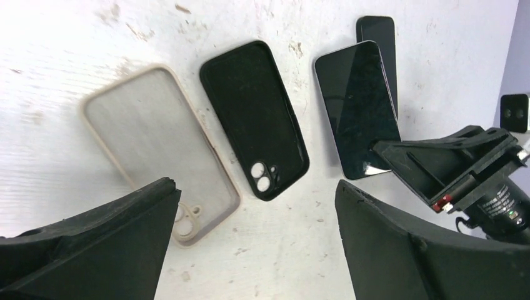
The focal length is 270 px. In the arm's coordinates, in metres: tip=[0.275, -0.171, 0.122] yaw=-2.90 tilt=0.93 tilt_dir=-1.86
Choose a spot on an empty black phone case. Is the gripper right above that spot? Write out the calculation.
Empty black phone case: pixel (254, 119)
Spot straight below the gripper: (189, 159)
Error right in the picture ≈ 0.065 m
Error up in the picture ≈ 0.037 m
Picture right, in the arm's axes = (cos(yaw), sin(yaw)) = (cos(-2.90), sin(-2.90)) = (-0.971, -0.239)
Picture up, in the arm's axes = (-sin(yaw), cos(yaw)) = (0.239, -0.971)
Move = error right · picture right + error up · picture up = 0.065 · (-0.971, -0.239) + 0.037 · (0.239, -0.971) = (-0.054, -0.051) m
Target = tip + move = (0.275, -0.171) + (-0.054, -0.051) = (0.221, -0.222) m
Length of the move = √((-0.054)² + (-0.051)²) = 0.074 m
Lined up (within 0.02 m)? 0.074 ≥ 0.02, so no
